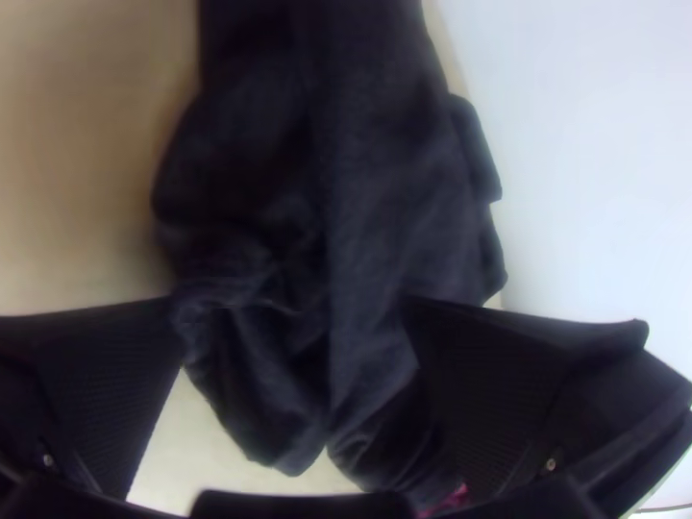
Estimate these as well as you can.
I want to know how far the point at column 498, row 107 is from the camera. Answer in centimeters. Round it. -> 40
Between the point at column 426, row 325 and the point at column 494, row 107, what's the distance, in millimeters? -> 426
